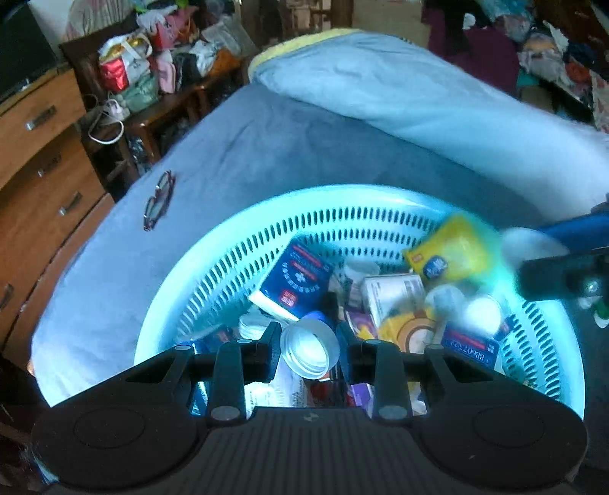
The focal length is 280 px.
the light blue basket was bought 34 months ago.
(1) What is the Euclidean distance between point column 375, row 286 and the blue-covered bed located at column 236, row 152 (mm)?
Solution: 442
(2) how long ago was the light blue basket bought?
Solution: it was bought 34 months ago.
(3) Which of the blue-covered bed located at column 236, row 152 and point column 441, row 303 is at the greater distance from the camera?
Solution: blue-covered bed located at column 236, row 152
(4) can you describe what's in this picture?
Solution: a light blue plastic basket full of small boxes, packets and containers sits on a bed with a blue-grey cover, and a black gripper reaches in from the bottom. a pair of glasses lies on the bed to the left of the basket. around the bed there's a wooden chest of drawers and a cluttered chair piled with bags and other stuff.
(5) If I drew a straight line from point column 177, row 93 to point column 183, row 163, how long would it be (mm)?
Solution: 1035
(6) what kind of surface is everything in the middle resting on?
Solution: it's all resting on a bed with a blue-grey cover.
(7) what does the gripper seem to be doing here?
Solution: picking up or placing items in a basket
